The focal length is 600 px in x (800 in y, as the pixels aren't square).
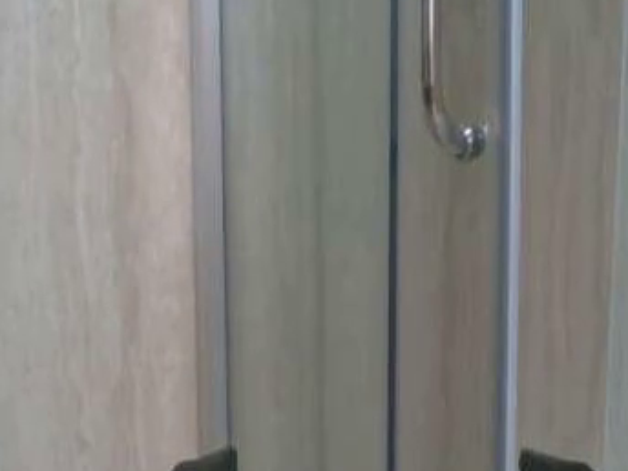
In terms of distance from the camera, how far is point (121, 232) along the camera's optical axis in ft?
2.38

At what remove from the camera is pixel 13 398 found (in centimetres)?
68.1

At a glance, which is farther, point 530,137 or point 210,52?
point 530,137

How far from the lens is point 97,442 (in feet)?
2.38

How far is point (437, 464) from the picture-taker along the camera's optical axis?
3.232 ft

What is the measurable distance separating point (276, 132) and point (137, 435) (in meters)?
0.33

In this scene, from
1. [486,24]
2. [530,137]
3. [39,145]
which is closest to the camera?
[486,24]

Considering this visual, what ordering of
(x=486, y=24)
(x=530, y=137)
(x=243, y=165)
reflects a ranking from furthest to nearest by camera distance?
(x=530, y=137)
(x=243, y=165)
(x=486, y=24)

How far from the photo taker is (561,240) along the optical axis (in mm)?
1101

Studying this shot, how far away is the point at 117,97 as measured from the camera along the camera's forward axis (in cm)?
71.5

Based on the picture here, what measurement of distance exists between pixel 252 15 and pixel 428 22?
0.41m

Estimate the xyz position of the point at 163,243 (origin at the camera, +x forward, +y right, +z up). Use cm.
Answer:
(74.7, -18.1, -0.8)

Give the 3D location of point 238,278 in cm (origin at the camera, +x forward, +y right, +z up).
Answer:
(75.0, -9.0, -4.0)

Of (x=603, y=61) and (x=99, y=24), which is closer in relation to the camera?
(x=99, y=24)

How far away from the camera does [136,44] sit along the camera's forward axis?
28.43 inches

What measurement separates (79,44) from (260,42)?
0.21 metres

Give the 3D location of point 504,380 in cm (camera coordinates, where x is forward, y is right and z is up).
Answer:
(39.7, 13.1, -7.4)

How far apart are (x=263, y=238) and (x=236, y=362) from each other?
122 mm

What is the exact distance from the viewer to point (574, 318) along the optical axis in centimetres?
112.6

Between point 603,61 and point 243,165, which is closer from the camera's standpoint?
point 243,165

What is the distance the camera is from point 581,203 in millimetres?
1119

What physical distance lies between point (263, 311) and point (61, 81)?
0.30m

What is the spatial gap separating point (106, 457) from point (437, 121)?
0.54 meters
